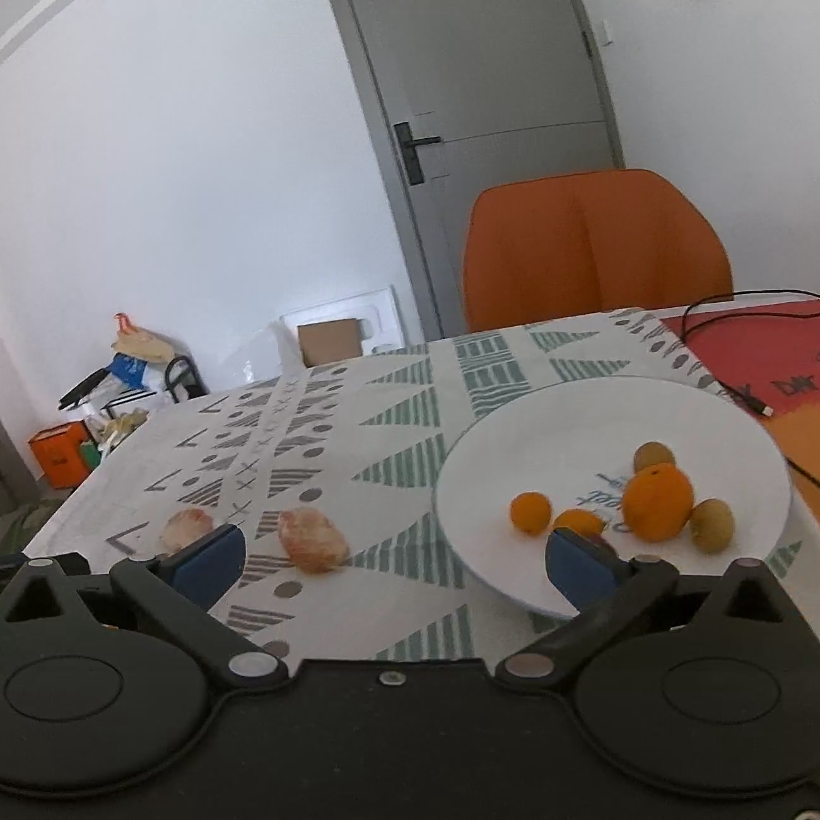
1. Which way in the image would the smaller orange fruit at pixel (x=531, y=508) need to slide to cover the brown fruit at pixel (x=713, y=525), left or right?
right
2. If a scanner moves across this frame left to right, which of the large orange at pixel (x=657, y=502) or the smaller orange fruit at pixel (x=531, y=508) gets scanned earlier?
the smaller orange fruit
